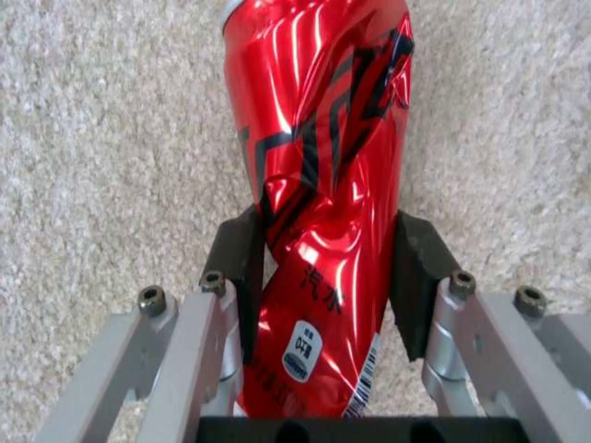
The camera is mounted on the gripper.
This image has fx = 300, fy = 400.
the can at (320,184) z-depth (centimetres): 9.9
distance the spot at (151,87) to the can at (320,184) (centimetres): 8.5
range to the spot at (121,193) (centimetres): 13.4
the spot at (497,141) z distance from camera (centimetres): 13.4
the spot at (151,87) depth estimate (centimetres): 13.1
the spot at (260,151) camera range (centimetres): 10.0
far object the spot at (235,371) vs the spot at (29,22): spot at (29,22)
